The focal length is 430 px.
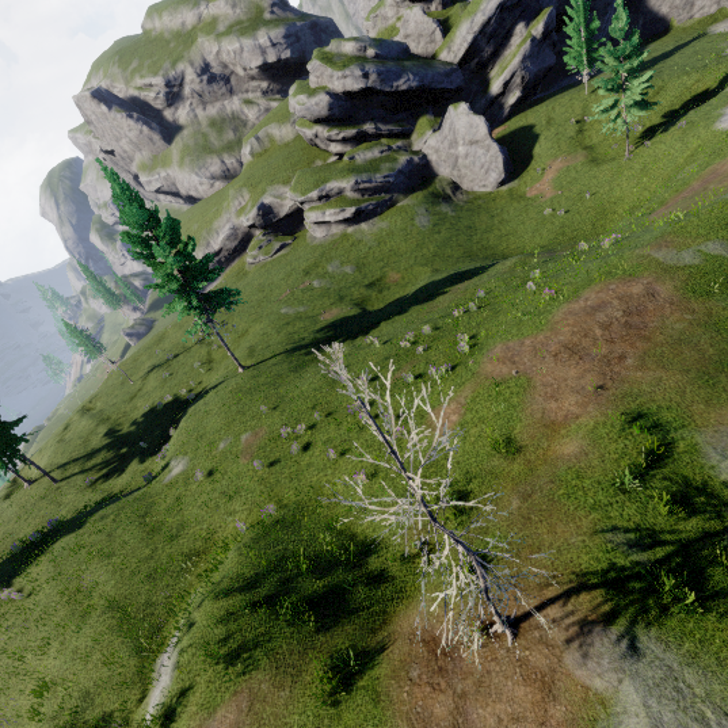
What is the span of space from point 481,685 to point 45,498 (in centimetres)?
3527

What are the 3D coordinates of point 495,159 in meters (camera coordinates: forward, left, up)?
(46.38, -13.33, 20.84)

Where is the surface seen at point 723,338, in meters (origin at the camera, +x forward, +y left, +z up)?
(15.67, -12.36, 0.84)

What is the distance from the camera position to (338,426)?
2148cm

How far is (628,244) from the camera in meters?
23.2

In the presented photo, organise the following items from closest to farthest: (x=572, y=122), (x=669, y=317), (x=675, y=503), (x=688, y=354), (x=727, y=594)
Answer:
(x=727, y=594) < (x=675, y=503) < (x=688, y=354) < (x=669, y=317) < (x=572, y=122)

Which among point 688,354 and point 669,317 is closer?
point 688,354

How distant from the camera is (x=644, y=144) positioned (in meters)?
38.1

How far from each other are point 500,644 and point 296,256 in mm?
44896

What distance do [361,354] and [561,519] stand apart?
17.3m

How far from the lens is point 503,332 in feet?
69.5

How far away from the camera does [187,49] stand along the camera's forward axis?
65.9m

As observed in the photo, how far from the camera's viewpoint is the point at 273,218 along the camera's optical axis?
5491 cm

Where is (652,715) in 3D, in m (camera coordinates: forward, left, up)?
(8.06, -5.39, -6.60)

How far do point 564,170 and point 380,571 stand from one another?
43.1 m

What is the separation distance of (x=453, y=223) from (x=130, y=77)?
59763mm

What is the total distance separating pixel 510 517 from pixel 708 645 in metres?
4.99

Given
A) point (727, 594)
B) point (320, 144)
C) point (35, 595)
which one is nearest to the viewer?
point (727, 594)

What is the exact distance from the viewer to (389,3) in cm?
5605

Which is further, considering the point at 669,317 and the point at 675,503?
the point at 669,317

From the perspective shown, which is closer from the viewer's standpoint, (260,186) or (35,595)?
(35,595)

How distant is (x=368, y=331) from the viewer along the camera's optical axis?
3195 centimetres

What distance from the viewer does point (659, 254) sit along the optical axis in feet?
64.2
